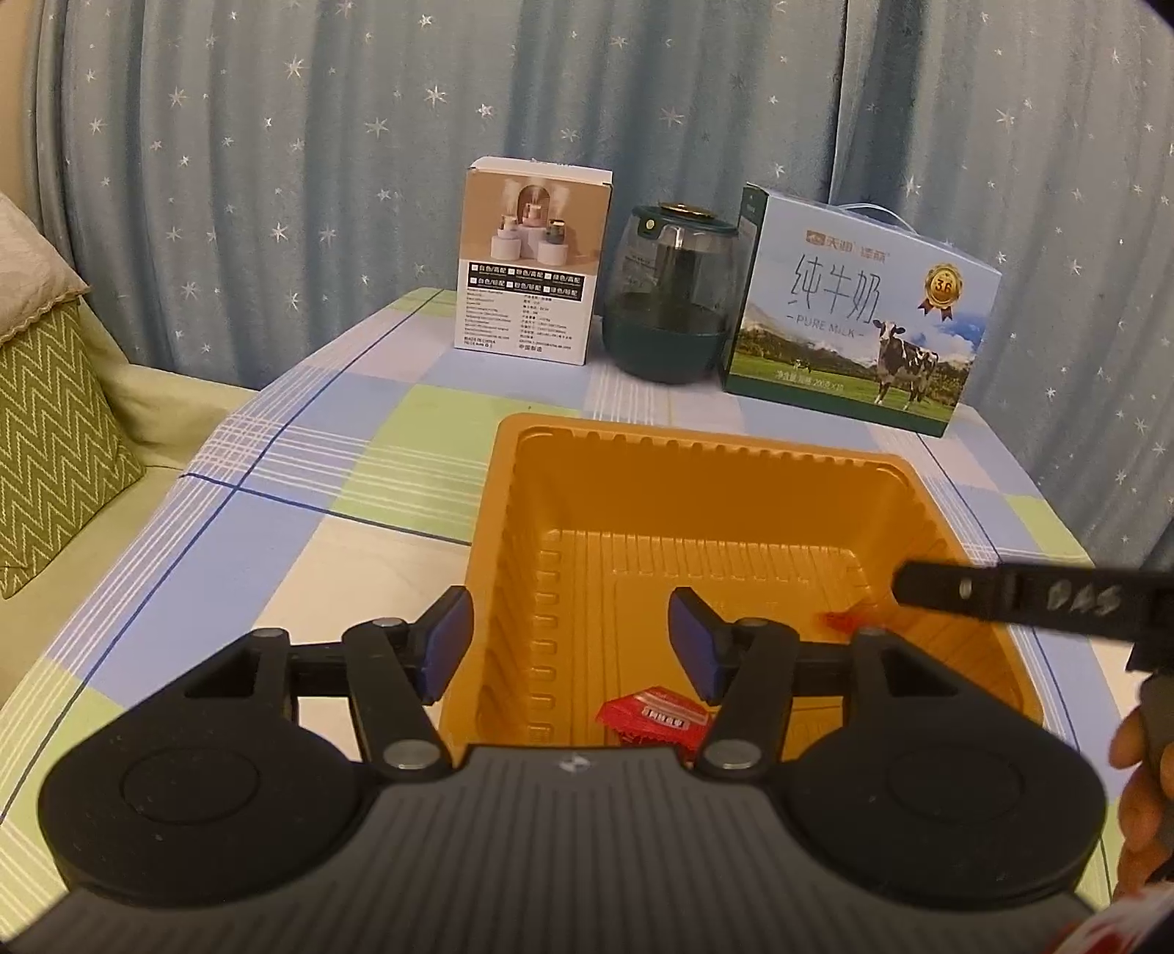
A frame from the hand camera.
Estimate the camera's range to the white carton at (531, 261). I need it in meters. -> 0.479 meters.
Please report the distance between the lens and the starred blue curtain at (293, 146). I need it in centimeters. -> 61.8 centimeters.
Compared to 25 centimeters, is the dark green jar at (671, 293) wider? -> No.
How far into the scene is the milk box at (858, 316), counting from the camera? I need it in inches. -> 18.2 inches.
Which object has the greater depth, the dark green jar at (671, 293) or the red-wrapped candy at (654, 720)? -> The dark green jar.
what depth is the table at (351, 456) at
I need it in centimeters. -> 36.8 centimeters.
